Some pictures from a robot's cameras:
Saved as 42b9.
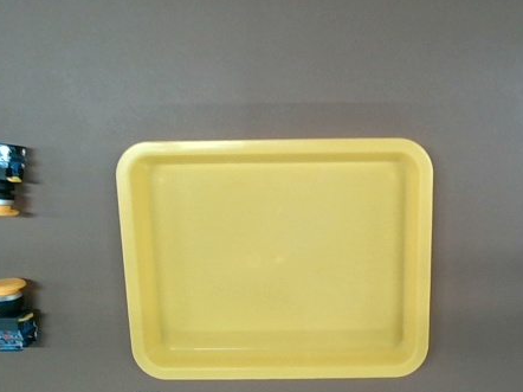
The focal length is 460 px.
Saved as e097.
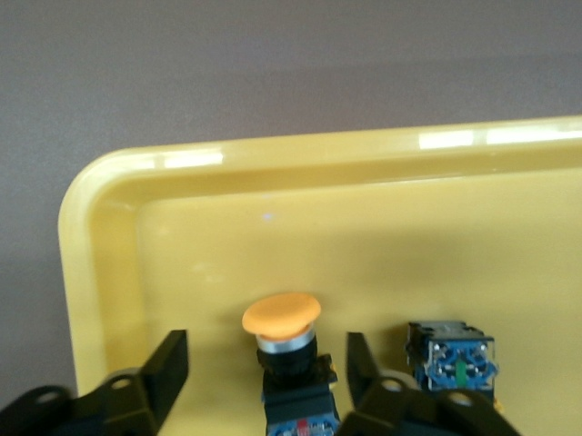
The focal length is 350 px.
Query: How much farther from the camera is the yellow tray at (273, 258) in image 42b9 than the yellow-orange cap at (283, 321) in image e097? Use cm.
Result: 35.8 cm
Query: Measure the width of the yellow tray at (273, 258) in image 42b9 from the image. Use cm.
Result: 33.3 cm
